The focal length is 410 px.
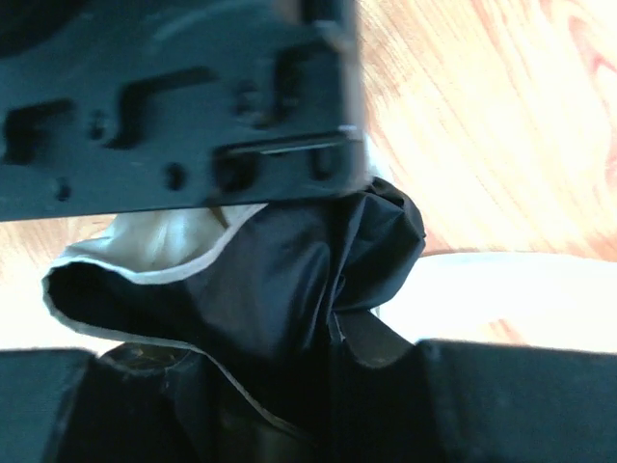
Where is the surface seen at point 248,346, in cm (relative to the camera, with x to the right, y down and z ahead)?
(-1.5, 2.8, 10.1)

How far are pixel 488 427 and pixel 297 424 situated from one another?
0.084m

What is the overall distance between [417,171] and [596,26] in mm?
103

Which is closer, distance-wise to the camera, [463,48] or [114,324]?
[114,324]

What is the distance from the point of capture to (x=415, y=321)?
0.561 feet

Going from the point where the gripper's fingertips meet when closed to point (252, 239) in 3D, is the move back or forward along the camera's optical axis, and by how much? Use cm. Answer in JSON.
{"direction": "back", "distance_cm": 4.8}

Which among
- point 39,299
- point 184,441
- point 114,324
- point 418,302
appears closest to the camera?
point 184,441

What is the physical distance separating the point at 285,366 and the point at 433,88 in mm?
128

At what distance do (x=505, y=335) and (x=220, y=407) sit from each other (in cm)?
12.7

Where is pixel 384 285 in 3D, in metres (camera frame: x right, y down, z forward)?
(0.021, 0.016, 0.121)

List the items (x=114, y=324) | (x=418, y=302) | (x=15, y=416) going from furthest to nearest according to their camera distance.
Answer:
(x=418, y=302), (x=114, y=324), (x=15, y=416)

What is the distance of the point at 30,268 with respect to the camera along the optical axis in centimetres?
14.2

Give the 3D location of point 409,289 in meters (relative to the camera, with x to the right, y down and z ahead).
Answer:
(0.040, 0.023, 0.170)

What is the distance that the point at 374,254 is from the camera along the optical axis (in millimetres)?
120

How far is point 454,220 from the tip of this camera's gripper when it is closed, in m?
0.086

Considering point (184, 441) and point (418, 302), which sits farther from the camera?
point (418, 302)

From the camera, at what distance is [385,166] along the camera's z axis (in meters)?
0.169

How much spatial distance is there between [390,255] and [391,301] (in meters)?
0.052

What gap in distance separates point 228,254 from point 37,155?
5.0 centimetres

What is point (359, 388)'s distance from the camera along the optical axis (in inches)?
2.25

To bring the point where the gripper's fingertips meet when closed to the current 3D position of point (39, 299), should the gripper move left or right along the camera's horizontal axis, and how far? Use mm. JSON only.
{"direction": "left", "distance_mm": 79}

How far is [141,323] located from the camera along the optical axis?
0.093 meters

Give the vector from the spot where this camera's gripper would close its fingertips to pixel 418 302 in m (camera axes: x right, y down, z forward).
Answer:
(0.063, 0.011, 0.023)

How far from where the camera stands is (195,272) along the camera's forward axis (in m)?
0.094

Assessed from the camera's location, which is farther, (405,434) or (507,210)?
(507,210)

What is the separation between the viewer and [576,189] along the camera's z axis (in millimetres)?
185

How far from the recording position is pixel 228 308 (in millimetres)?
99
